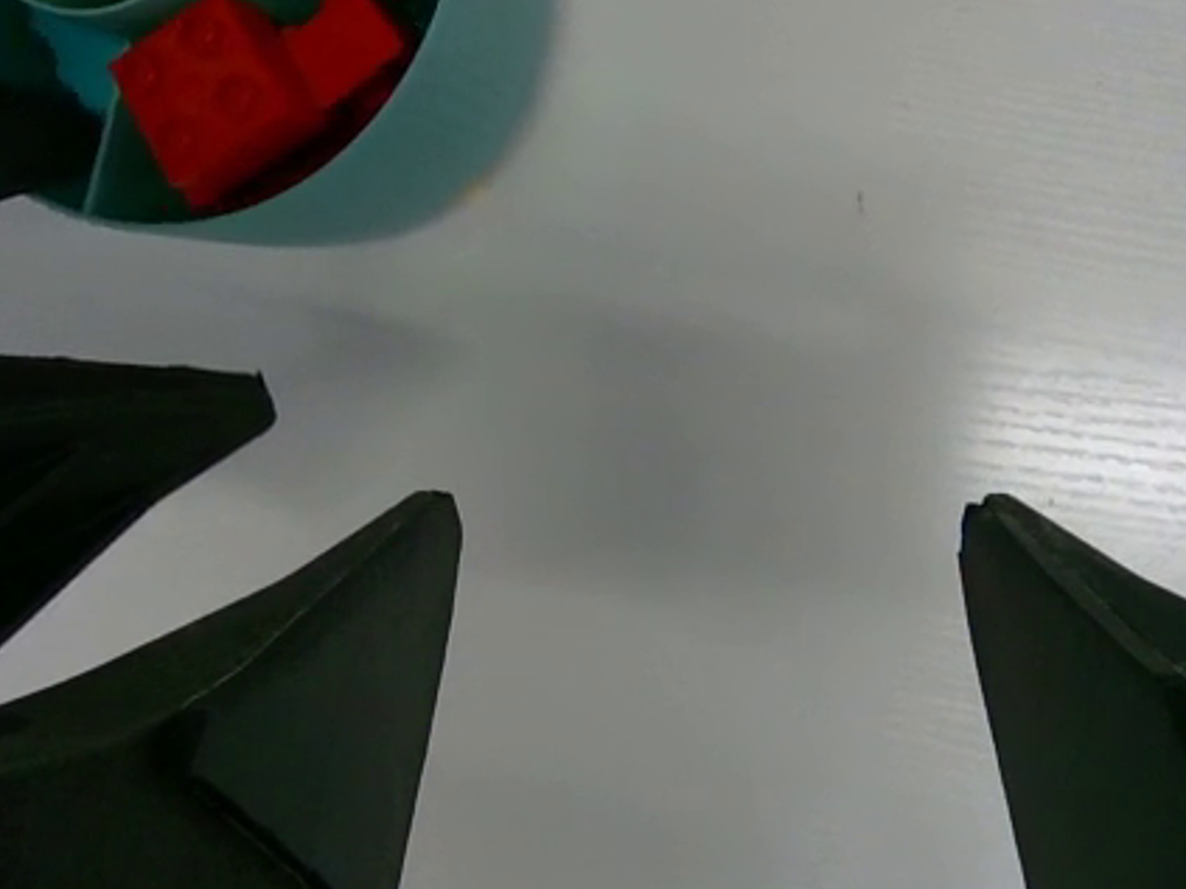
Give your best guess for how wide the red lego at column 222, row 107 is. Roughly 3.7 centimeters.
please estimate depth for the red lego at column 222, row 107 Roughly 24.4 centimeters.
